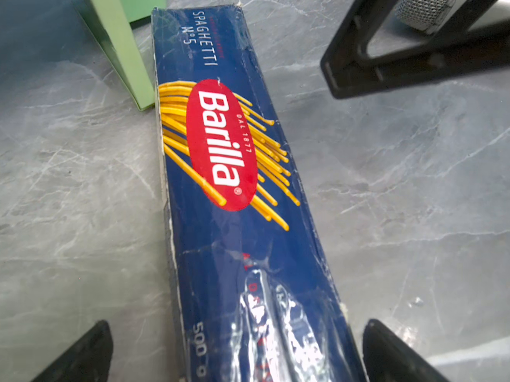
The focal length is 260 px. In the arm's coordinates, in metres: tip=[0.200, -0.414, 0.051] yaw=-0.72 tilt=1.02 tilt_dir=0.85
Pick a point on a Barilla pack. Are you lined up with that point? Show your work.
Barilla pack: at (271, 361)
Spot straight below the gripper: (236, 337)
Offset right in the picture ≈ 0.012 m
Offset up in the picture ≈ -0.007 m
Picture right, in the arm's axes = (cos(yaw), sin(yaw)) = (cos(-0.72), sin(-0.72)) = (0.752, -0.659)
Picture up, in the arm's axes = (-sin(yaw), cos(yaw)) = (0.659, 0.752)
Move = offset right × picture right + offset up × picture up = 0.012 × (0.752, -0.659) + (-0.007) × (0.659, 0.752) = (0.004, -0.013) m
New position = tip + move = (0.200, -0.414) + (0.004, -0.013) = (0.204, -0.427) m
Distance to move = √(0.004² + (-0.013)²) = 0.014 m
Lined up (within 0.02 m)? 0.014 < 0.02, so yes
